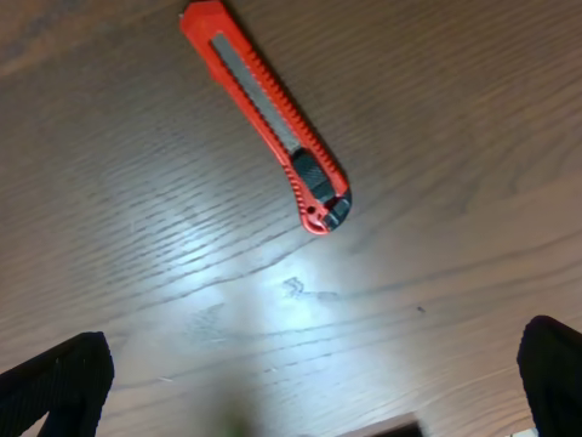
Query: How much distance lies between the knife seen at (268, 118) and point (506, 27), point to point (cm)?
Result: I get 14.2cm.
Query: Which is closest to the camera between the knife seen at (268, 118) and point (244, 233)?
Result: The knife seen at (268, 118) sits closer.
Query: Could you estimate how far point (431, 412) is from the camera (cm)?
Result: About 35.8cm from the camera.
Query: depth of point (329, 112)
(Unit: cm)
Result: I'd say 22.7cm.
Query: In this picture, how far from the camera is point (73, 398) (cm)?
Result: It's roughly 8.2cm from the lens.
